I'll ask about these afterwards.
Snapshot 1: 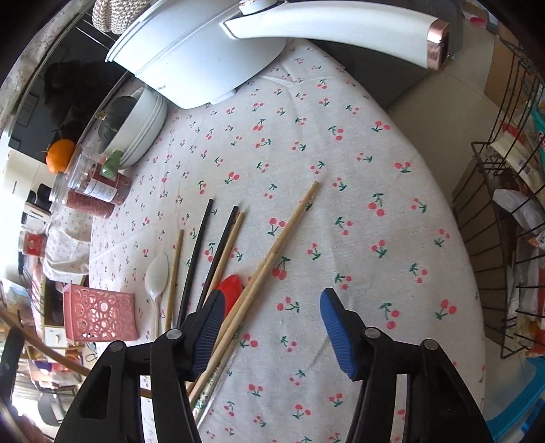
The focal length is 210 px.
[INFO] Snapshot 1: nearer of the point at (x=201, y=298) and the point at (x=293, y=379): point at (x=293, y=379)
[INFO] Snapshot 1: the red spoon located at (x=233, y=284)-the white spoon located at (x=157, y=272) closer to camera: red spoon
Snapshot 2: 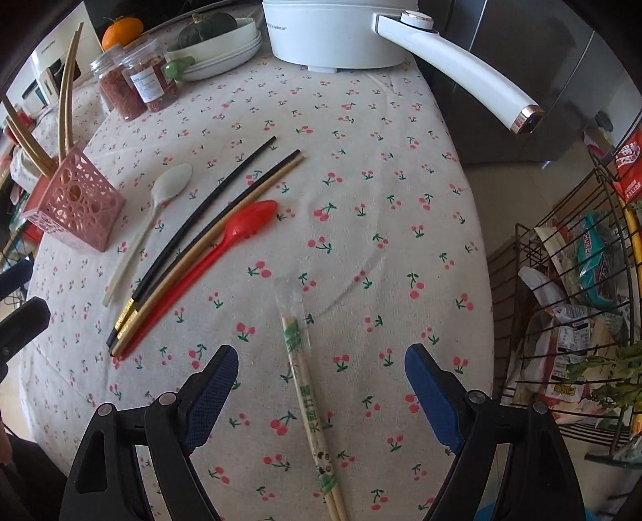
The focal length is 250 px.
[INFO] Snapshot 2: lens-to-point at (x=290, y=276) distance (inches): 6.7
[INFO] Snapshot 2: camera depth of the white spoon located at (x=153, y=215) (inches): 7.3
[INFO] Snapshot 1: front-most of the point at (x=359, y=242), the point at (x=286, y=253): point at (x=359, y=242)
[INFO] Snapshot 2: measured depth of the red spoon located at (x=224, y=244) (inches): 6.8
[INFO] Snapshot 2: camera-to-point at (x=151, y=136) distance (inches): 8.8
